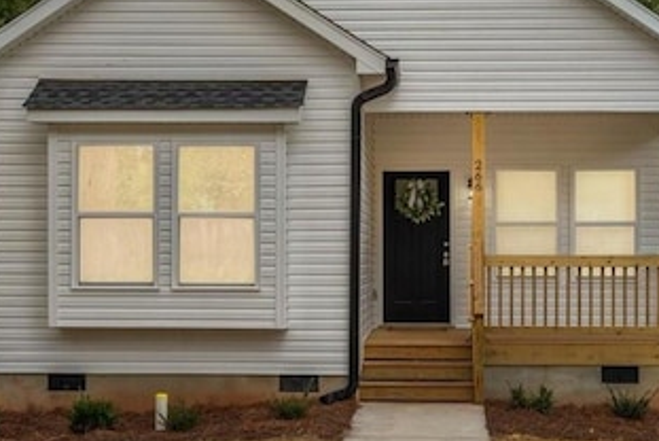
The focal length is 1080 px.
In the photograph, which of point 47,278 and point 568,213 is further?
point 568,213

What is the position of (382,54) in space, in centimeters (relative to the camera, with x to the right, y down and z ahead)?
(59, -185, 1210)

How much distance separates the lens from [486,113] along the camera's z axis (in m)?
12.5

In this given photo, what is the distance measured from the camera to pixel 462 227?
47.5ft

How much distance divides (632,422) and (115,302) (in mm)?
5556

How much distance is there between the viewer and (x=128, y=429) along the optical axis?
10.8m

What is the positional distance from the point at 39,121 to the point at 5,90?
0.78m

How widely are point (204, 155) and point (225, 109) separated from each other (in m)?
0.62

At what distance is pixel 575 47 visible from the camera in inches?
491

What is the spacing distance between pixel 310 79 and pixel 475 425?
13.6 ft

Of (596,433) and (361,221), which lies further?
(361,221)

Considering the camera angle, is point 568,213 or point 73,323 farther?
point 568,213

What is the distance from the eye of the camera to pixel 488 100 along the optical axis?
12.4 m

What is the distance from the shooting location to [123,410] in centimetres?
1176

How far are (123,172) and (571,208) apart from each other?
19.5 ft

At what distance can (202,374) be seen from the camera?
38.4 feet

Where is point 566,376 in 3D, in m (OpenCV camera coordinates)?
(2.64, 1.73, 11.84)

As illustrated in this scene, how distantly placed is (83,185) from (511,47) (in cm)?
509

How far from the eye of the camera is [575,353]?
11.8m

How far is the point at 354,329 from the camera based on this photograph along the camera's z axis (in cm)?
1161

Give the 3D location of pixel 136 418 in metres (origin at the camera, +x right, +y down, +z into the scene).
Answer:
(-2.04, 2.10, 11.40)
